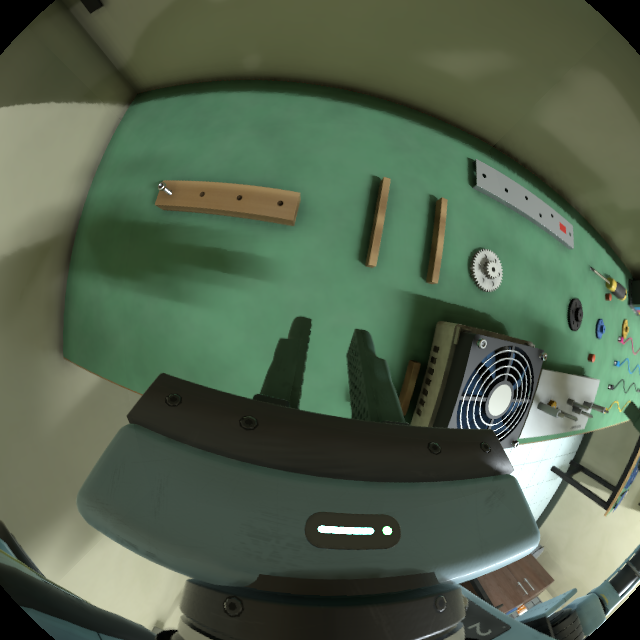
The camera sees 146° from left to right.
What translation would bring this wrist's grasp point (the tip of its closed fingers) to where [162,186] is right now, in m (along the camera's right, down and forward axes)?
(-0.163, -0.144, 0.038)

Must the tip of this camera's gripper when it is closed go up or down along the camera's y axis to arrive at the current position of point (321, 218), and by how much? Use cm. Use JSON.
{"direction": "up", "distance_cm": 11.4}

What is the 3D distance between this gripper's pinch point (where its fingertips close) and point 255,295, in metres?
0.121

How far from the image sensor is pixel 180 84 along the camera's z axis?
8.51 inches

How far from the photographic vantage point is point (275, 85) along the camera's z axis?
0.733ft

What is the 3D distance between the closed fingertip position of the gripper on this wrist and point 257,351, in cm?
12.0

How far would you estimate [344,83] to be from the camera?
22.2 cm

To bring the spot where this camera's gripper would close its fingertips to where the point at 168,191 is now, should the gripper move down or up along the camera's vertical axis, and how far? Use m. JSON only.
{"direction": "up", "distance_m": 0.145}

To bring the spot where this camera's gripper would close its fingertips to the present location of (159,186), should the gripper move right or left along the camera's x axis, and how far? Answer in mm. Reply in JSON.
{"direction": "left", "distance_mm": 168}

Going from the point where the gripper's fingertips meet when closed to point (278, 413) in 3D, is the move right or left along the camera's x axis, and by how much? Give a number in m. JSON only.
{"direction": "left", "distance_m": 0.017}

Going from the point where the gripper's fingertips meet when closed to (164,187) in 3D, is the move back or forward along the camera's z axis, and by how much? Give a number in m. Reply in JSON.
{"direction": "forward", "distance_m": 0.040}

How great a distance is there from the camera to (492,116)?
0.193m

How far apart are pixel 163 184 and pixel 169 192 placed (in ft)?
0.056

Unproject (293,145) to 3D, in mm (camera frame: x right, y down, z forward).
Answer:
(-30, -196, 233)

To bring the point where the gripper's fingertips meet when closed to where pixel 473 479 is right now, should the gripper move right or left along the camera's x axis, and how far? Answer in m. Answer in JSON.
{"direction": "right", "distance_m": 0.036}

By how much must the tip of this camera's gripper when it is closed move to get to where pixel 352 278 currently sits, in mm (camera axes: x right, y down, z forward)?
(27, -52, 96)

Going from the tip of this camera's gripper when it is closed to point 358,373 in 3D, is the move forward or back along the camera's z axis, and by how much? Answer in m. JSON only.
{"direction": "back", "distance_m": 0.038}

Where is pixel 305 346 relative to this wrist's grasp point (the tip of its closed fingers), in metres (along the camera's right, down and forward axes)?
(-0.013, 0.002, -0.034)
